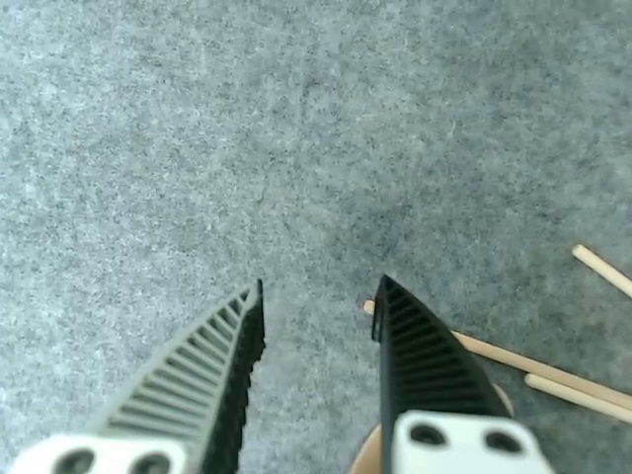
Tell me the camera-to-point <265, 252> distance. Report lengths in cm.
19.6
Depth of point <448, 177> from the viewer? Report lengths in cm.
19.7
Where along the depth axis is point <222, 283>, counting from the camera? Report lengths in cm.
19.7
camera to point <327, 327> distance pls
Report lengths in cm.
19.4
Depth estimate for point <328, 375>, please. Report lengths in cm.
19.4
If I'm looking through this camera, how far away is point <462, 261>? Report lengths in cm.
19.7
